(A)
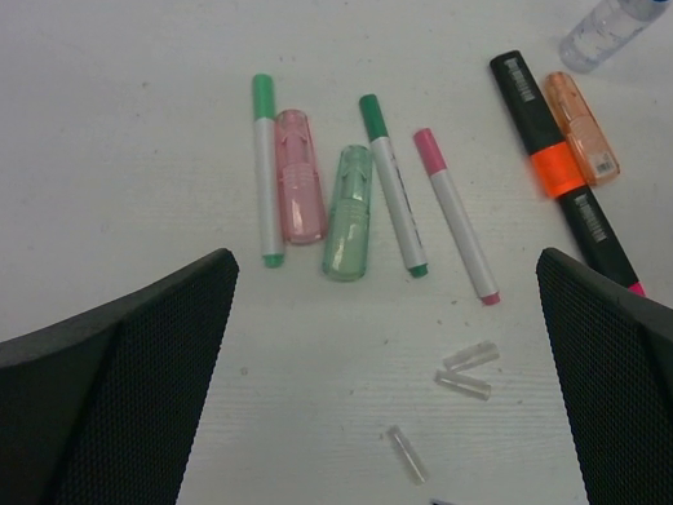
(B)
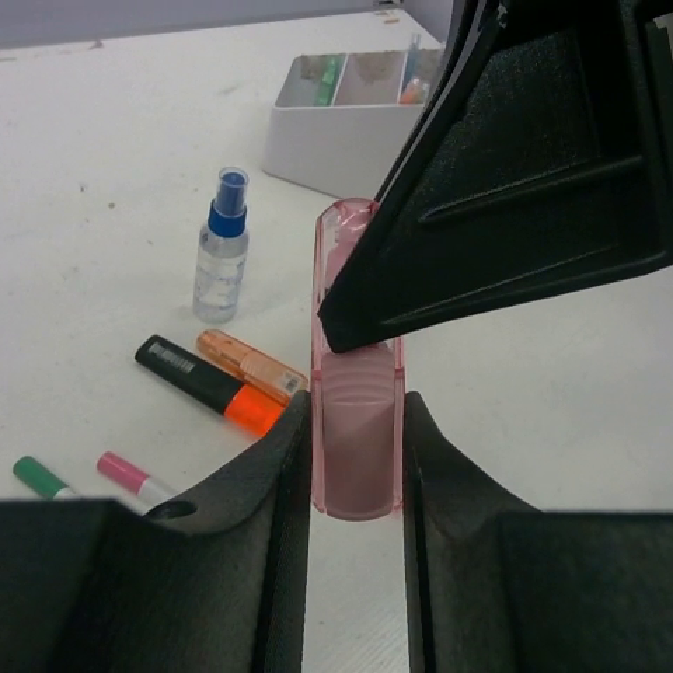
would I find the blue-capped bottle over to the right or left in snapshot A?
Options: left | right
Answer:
right
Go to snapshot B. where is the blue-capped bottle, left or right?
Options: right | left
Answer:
left
